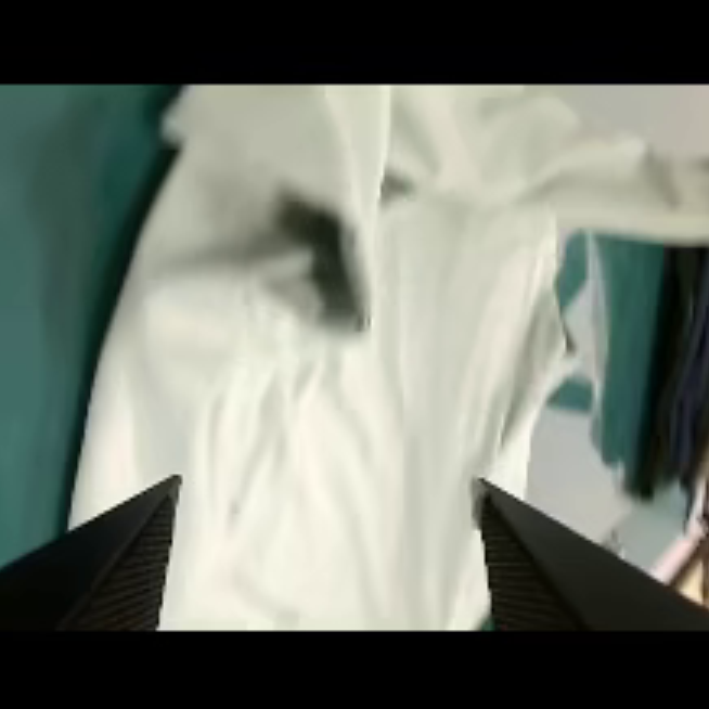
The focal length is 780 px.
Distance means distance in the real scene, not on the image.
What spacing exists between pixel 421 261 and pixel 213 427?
0.563ft

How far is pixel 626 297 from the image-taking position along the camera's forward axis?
72.1 centimetres

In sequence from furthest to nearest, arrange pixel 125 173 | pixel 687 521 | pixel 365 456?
pixel 687 521 > pixel 365 456 > pixel 125 173

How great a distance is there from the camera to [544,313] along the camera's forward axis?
596 millimetres

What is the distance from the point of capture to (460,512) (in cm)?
55.8

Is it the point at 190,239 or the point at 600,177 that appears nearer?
the point at 190,239

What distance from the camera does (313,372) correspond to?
401mm

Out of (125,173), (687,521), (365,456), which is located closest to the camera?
(125,173)

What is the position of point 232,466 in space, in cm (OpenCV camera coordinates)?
(-5.8, 5.3, 36.6)

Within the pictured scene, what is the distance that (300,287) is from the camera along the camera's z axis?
372 mm

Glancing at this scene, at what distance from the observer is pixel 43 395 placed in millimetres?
288

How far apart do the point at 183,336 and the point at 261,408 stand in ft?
0.223

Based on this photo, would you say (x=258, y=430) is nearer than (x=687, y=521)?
Yes

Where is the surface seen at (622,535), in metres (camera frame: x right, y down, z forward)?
(0.305, 0.206, 0.895)

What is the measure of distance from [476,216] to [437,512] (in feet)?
0.656

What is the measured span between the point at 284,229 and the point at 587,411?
0.445 meters

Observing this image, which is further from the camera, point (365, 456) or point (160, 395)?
point (365, 456)

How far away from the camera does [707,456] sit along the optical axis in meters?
0.859

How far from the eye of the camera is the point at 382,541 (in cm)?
48.6

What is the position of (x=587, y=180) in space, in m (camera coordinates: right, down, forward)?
(0.175, -0.131, 0.598)

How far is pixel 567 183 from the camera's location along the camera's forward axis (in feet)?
1.883

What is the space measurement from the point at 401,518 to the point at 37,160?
0.323 meters

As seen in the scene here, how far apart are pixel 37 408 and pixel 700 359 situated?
715 millimetres
